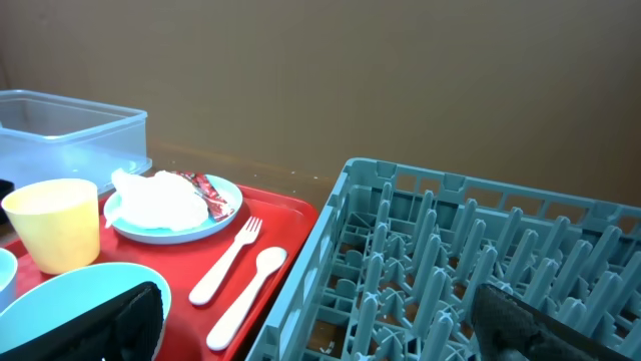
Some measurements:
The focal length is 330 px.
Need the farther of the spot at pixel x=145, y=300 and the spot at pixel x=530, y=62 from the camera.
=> the spot at pixel x=530, y=62
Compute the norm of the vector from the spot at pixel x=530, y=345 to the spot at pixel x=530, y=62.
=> about 54.0 cm
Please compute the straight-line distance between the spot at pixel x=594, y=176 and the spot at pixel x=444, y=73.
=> about 29.1 cm
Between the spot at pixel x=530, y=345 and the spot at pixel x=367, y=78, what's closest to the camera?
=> the spot at pixel x=530, y=345
